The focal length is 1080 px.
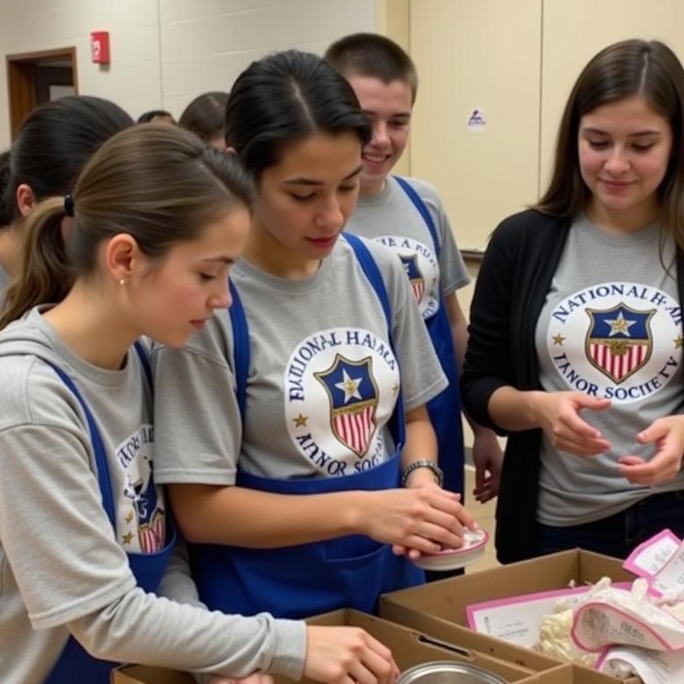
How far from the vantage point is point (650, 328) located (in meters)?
1.56

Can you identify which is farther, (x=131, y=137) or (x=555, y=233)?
(x=555, y=233)

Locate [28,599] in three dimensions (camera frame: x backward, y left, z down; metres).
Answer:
(-1.00, 0.30, 0.24)

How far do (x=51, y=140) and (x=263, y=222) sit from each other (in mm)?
456

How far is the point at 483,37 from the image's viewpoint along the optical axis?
14.5ft

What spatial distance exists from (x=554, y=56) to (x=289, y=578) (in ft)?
11.0

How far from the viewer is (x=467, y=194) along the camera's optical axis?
4588mm

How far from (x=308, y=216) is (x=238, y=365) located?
0.63 ft

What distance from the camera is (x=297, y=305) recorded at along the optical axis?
129 cm

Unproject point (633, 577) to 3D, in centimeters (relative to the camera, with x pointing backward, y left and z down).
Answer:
(-132, -36, 29)

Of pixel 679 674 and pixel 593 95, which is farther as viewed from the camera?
pixel 593 95

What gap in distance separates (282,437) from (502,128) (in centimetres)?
339

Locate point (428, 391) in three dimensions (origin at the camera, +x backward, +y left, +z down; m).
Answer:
(-1.43, -0.12, 0.07)

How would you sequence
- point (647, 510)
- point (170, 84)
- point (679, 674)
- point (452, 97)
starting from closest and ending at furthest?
point (679, 674) < point (647, 510) < point (452, 97) < point (170, 84)

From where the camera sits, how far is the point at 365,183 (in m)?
1.97

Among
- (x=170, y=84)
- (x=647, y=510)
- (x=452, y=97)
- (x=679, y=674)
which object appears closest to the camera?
(x=679, y=674)

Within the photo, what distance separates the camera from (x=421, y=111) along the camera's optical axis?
15.5 ft

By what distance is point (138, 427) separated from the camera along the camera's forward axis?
46.3 inches

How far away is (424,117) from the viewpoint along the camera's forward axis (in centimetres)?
472

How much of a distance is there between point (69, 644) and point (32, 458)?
236 mm

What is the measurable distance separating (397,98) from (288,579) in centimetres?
102

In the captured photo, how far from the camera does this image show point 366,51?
1949 millimetres

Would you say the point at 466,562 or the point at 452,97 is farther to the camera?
the point at 452,97
